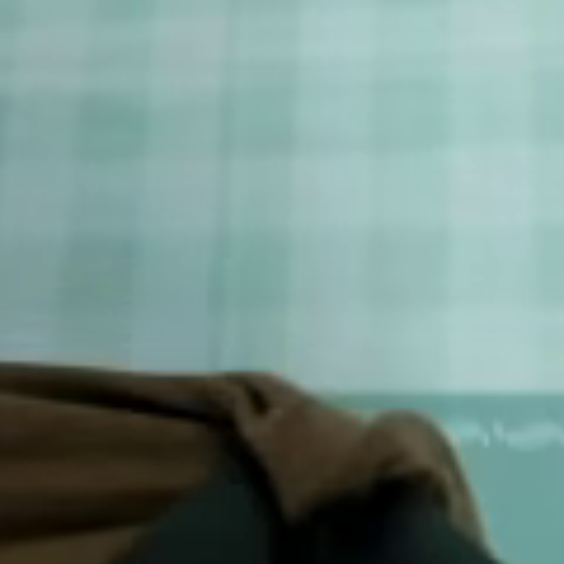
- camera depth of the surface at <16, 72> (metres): 0.593
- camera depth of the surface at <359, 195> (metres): 0.544
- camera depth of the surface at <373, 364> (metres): 0.520
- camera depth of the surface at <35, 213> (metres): 0.570
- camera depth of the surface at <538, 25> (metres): 0.546
